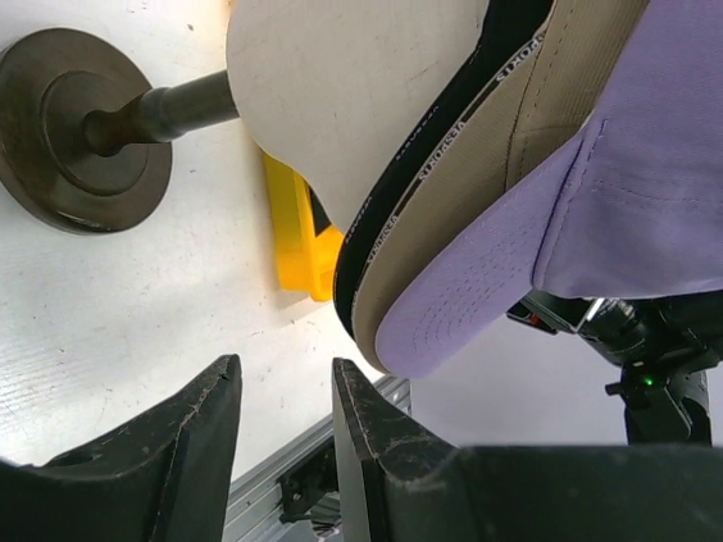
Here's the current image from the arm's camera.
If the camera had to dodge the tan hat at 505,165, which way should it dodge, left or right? left
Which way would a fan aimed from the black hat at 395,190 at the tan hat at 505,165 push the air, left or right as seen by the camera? right
